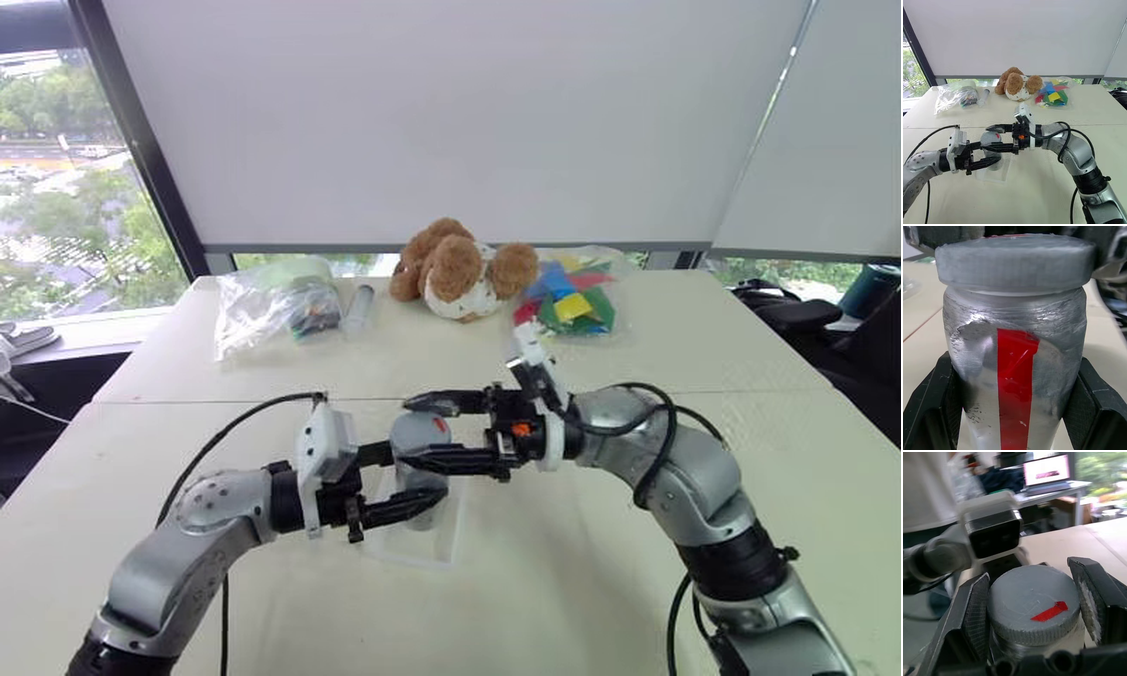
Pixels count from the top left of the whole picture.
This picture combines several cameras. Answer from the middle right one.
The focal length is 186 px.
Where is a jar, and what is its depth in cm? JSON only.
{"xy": [1014, 362], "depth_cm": 5.6}
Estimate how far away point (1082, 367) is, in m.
0.070
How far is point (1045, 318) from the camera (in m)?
0.054
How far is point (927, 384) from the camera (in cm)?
6.5
